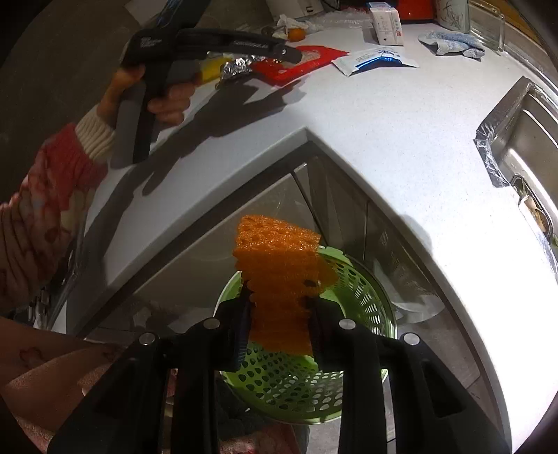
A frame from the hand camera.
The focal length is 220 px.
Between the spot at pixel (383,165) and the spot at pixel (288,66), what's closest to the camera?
The spot at pixel (383,165)

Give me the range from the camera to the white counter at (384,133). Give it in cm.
14.8 cm

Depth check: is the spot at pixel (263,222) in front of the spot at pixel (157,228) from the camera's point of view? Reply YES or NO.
YES

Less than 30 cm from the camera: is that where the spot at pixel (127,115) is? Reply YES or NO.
YES

